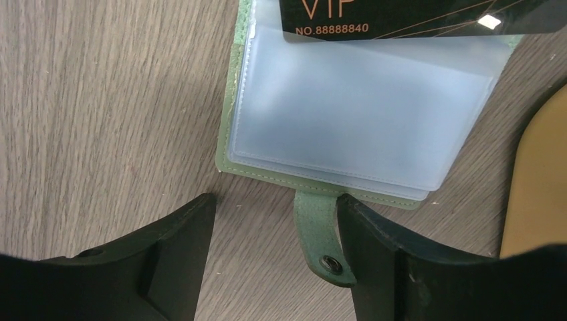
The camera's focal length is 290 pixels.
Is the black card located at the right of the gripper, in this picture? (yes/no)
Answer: Yes.
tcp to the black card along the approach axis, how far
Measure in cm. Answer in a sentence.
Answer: The forward offset of the black card from the gripper's fingertips along the approach axis is 1.6 centimetres.
